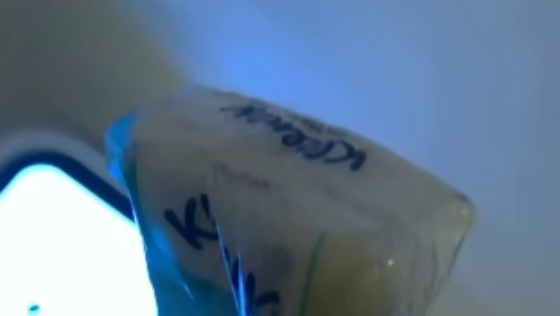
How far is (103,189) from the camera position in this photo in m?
0.197

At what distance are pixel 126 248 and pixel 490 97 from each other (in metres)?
0.128

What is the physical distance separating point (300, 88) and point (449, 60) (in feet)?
0.171

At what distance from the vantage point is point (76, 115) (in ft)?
0.836

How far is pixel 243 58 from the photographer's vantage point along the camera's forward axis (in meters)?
0.203

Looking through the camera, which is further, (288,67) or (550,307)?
(550,307)

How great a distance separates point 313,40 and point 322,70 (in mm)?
11

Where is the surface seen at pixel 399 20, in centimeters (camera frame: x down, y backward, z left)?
(-4.1, -17.3, -3.6)

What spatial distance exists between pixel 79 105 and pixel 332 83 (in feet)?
0.380

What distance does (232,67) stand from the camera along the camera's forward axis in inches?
8.13

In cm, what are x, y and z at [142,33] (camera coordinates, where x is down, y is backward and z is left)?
(-4.5, -21.3, 4.9)

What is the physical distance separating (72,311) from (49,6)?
0.370ft

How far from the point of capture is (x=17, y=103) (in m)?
0.264

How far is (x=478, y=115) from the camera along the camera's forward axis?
0.182m

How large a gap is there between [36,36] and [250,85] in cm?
9.2

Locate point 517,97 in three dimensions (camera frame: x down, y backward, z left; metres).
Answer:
(-0.018, -0.173, -0.072)

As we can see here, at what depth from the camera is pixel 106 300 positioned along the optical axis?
19.1cm

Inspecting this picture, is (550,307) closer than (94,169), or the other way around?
(94,169)

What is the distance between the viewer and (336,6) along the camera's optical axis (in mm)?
178

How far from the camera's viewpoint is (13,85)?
0.258 meters
